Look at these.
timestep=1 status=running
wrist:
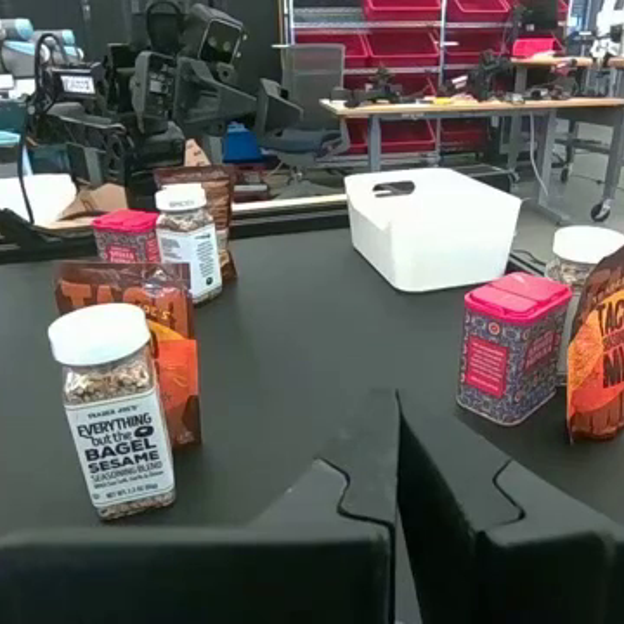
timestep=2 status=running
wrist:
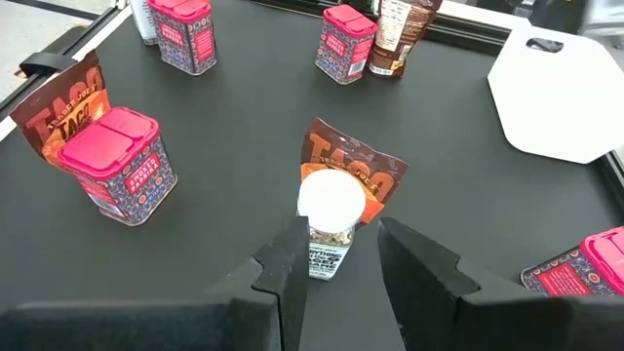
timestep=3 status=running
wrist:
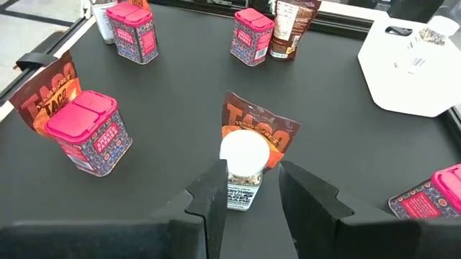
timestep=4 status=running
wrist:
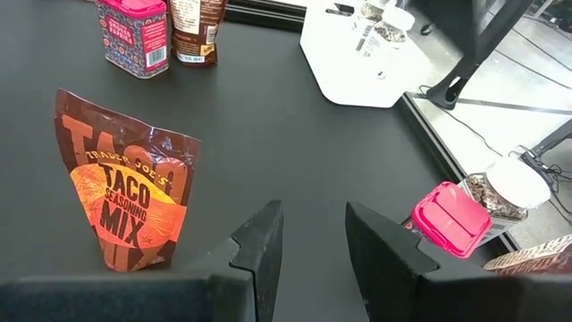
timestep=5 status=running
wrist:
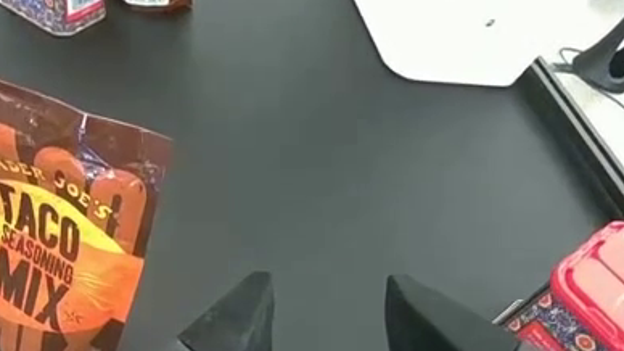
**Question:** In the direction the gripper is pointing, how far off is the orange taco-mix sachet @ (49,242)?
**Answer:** approximately 64 millimetres

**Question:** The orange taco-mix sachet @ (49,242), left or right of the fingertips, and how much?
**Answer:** left 90 millimetres

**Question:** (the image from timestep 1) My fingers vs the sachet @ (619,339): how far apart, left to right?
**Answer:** right 155 millimetres

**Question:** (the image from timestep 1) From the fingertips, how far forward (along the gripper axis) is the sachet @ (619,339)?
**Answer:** approximately 213 millimetres

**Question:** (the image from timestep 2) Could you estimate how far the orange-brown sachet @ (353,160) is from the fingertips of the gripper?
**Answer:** approximately 125 millimetres

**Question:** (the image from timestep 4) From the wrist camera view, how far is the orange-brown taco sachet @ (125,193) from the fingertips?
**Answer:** approximately 128 millimetres

